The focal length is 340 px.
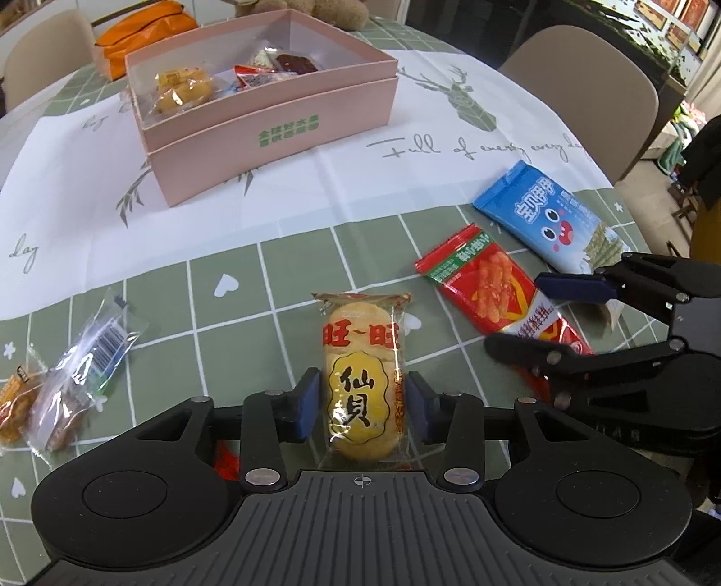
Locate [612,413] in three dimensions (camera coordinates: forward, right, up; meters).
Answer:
(0.098, 0.095, -0.043)

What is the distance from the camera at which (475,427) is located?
0.080 meters

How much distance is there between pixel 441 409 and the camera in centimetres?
10.1

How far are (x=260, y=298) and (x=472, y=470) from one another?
0.148 m

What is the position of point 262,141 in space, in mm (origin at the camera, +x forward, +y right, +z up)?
(208, -68, 109)

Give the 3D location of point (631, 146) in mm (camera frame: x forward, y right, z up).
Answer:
(493, 572, 327)

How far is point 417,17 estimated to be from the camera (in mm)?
2165

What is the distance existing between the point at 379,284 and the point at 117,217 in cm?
19.4

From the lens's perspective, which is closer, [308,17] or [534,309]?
[534,309]

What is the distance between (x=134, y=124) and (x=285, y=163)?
0.182 meters

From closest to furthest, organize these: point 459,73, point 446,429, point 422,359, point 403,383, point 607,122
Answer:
point 446,429, point 403,383, point 422,359, point 459,73, point 607,122

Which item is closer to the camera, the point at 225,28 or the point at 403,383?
the point at 403,383

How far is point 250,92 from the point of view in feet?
0.561

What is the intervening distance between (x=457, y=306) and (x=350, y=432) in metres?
0.101

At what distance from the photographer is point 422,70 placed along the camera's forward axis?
34.4 centimetres

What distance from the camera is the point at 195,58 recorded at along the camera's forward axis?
0.257 meters

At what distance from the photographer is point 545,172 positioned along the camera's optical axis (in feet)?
0.912

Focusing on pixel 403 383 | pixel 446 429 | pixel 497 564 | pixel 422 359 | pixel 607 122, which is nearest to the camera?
pixel 497 564

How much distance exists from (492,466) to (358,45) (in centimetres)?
32.6

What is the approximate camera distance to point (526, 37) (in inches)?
58.12

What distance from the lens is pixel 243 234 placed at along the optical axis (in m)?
0.200

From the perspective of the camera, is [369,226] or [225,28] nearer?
[369,226]

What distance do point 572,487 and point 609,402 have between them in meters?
0.078
